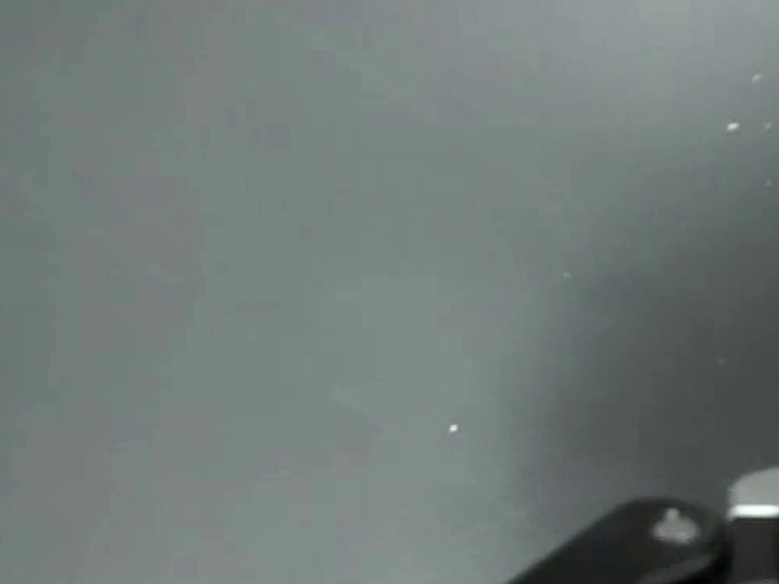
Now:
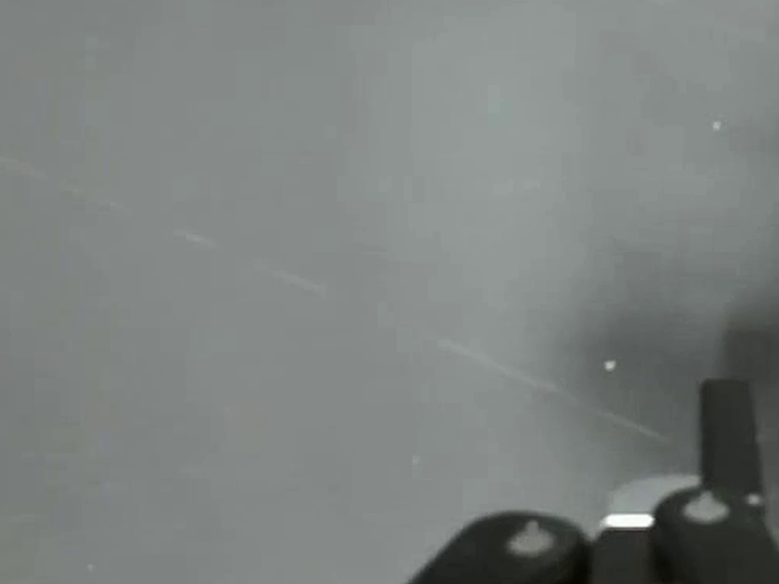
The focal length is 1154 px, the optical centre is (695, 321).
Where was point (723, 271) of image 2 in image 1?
[550, 376]
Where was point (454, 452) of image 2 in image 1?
[318, 471]
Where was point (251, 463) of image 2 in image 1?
[152, 451]
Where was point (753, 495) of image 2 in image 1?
on the gripper
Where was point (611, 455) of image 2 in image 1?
[439, 495]
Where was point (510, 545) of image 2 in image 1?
on the gripper
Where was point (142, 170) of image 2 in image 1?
[133, 214]
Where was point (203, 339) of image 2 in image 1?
[143, 348]
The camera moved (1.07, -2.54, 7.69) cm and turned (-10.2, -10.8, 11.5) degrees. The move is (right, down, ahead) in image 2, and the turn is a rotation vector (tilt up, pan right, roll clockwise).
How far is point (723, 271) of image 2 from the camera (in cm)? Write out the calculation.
Match in image 1: (550, 376)
Lens distortion: small
Without the rotation = (550, 376) rotated by (10.2, 10.8, -11.5) degrees = (760, 177)
Disparity in y = 177 - 271 = -94 px
Pixels from centre = 177 - 321 = -144 px
Depth = (focal length * move down - pixels from centre * move ahead) / disparity = (1154 * (-2.54) - (-144) * 7.69) / (-94) = (-2931.16 - (-1107.36)) / (-94) = -1823.8 / (-94) = 19.4 cm
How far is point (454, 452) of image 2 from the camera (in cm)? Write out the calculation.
Match in image 1: (318, 471)
Lens distortion: small
Without the rotation = (318, 471) rotated by (10.2, 10.8, -11.5) degrees = (564, 311)
Disparity in y = 311 - 452 = -141 px
Pixels from centre = 311 - 321 = -10 px
Depth = (focal length * move down - pixels from centre * move ahead) / disparity = (1154 * (-2.54) - (-10) * 7.69) / (-141) = (-2931.16 - (-76.9)) / (-141) = -2854.26 / (-141) = 20.2 cm
